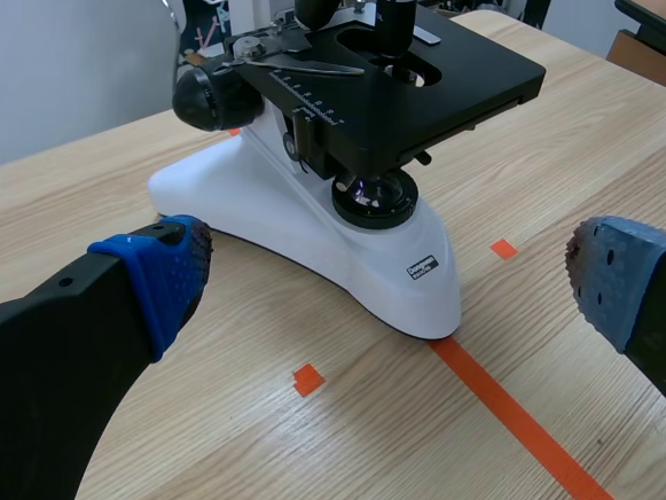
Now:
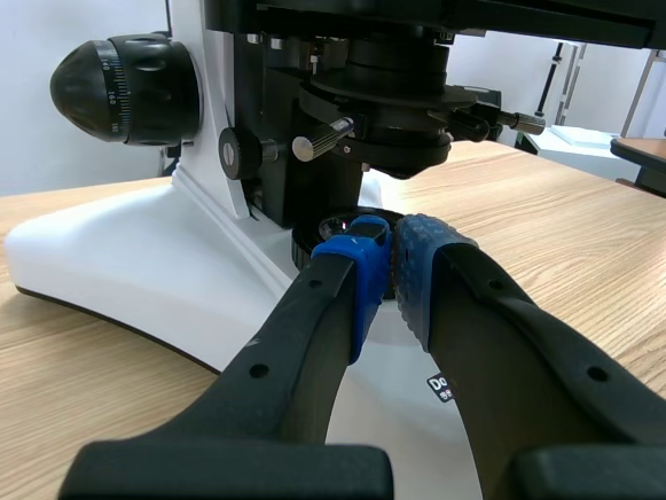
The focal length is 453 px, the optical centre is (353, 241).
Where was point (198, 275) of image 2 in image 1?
[278, 212]
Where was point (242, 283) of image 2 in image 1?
[305, 218]
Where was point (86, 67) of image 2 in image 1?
[195, 94]
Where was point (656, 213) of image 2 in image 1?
[620, 94]
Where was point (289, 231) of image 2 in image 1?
[328, 182]
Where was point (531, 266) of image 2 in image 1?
[499, 161]
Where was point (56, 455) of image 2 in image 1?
[224, 309]
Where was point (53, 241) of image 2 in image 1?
[181, 189]
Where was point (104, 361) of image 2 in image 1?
[227, 257]
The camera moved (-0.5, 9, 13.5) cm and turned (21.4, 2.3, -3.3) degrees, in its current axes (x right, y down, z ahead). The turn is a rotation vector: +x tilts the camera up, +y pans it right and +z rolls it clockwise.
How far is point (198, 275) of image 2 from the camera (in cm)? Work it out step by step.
In image 1: (278, 212)
Lens distortion: small
Corrected for the turn = (278, 212) rotated by (-21.4, -2.3, 3.3) degrees = (252, 381)
Disparity in y = 381 − 275 = 106 px
Pixels from centre = 381 − 241 = 140 px
Depth = (focal length × move down − pixels from centre × move ahead) / disparity = (453 × 9 − 140 × 13.5) / 106 = (4077 − 1890) / 106 = 2187 / 106 = 20.6 cm
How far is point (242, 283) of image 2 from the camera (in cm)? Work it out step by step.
In image 1: (305, 218)
Lens distortion: small
Corrected for the turn = (305, 218) rotated by (-21.4, -2.3, 3.3) degrees = (280, 389)
Disparity in y = 389 − 283 = 106 px
Pixels from centre = 389 − 241 = 148 px
Depth = (focal length × move down − pixels from centre × move ahead) / disparity = (453 × 9 − 148 × 13.5) / 106 = (4077 − 1998) / 106 = 2079 / 106 = 19.6 cm
